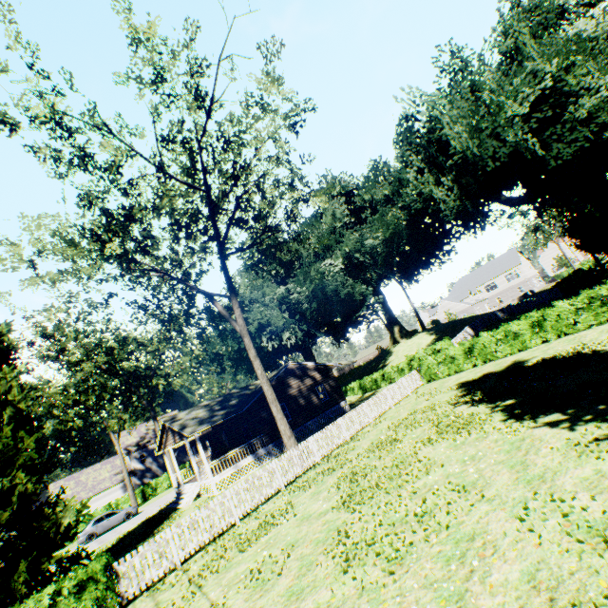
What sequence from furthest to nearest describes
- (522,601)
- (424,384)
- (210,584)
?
(424,384) > (210,584) > (522,601)

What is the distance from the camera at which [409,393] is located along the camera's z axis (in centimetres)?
2294

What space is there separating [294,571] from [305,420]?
20726 mm

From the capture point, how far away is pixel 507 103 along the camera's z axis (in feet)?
64.8

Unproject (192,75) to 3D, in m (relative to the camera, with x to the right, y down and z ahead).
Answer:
(-4.74, -9.71, 12.92)

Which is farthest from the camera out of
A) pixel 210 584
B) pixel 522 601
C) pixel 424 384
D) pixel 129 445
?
pixel 129 445

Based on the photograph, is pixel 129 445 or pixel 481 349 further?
pixel 129 445

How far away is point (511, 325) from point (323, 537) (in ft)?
57.4

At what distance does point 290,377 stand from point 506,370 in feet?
58.6

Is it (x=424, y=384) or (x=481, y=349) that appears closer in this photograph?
(x=481, y=349)

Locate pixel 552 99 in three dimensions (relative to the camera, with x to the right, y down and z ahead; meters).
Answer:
(15.00, -12.36, 18.36)

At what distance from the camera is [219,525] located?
12.4m

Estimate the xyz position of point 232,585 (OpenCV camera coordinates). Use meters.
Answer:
(-1.92, 7.54, 8.14)

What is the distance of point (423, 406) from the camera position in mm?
17688

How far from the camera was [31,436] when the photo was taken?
49.2 feet

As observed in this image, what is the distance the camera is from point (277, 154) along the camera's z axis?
20.1m

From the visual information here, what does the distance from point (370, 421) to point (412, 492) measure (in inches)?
454

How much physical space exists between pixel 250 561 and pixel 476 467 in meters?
7.04

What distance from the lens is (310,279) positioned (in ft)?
110

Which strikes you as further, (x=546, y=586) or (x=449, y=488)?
(x=449, y=488)

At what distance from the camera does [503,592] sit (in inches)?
172

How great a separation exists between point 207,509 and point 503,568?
11256 mm

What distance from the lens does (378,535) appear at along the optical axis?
7199 millimetres
